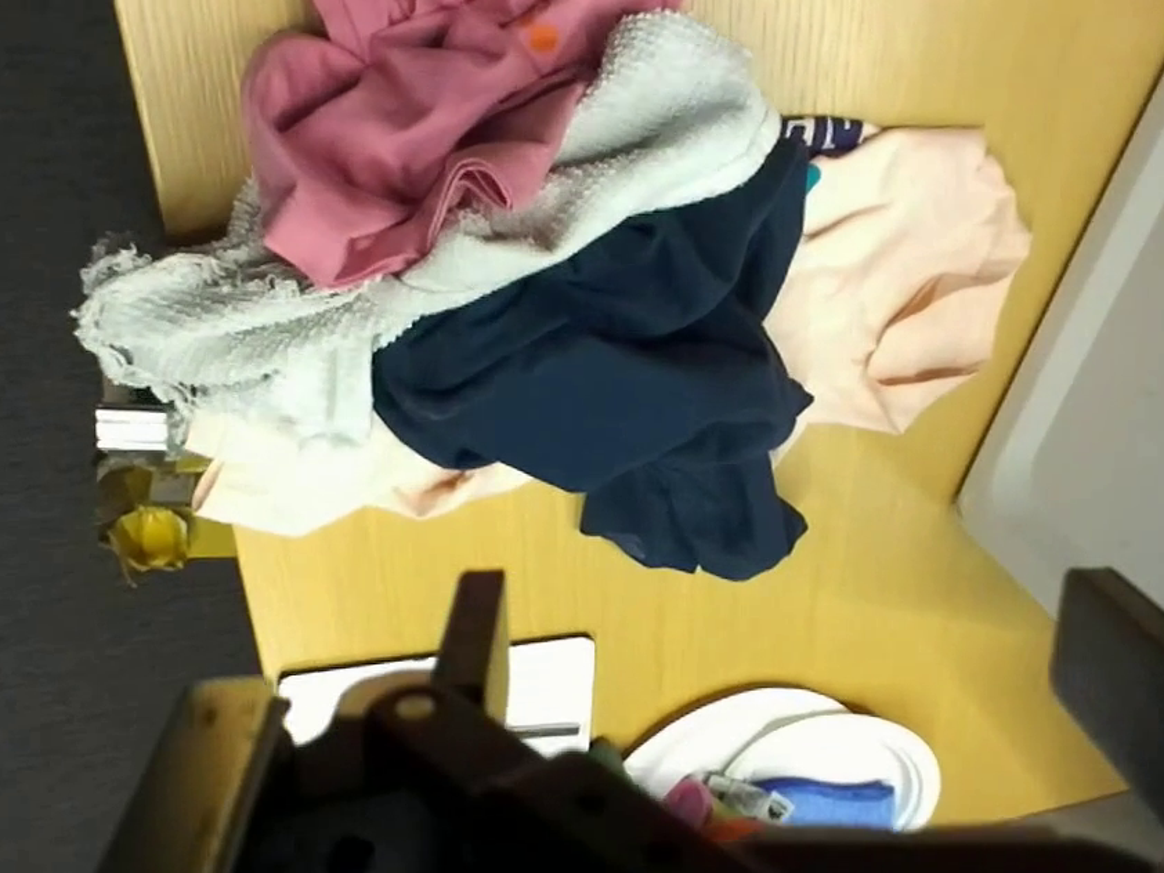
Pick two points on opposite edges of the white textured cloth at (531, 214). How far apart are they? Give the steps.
Actual size ~ 31.1 cm
Opposite edges: (141, 386), (771, 109)
Size in the image = sqrt((771 - 141)**2 + (386 - 109)**2) = 688 px
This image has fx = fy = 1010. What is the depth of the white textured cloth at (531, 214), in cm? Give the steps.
Depth = focal length * actual size / size in the image = 1010 * 31.1 / 688 = 45.7 cm
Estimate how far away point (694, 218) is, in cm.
45.6
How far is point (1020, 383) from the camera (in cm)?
63.5
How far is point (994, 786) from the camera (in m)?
0.864
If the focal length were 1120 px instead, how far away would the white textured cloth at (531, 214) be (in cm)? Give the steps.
Depth = focal length * actual size / size in the image = 1120 * 31.1 / 688 = 50.6 cm
